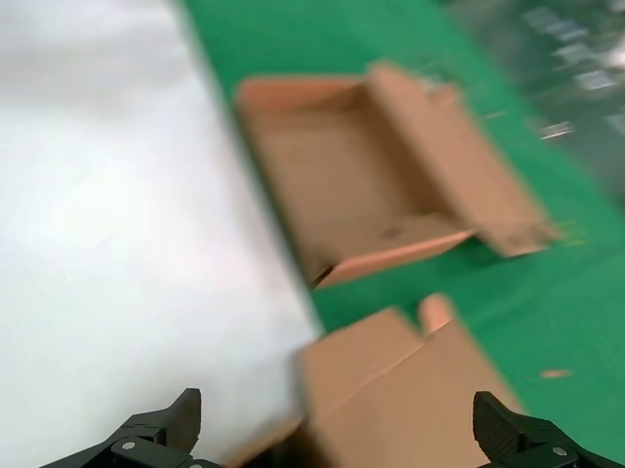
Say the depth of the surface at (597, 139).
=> About 75.5 centimetres from the camera.
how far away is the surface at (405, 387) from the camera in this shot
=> It's 32.4 centimetres away.
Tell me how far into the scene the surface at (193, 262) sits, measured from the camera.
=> Maybe 32.9 centimetres.
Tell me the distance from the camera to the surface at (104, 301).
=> Somewhere near 28.6 centimetres.
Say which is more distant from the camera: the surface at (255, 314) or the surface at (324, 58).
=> The surface at (324, 58) is deeper.
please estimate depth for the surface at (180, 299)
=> About 30.8 centimetres.
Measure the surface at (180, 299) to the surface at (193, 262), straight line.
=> The distance is about 3.6 centimetres.
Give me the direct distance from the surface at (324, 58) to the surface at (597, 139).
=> ~58.1 centimetres
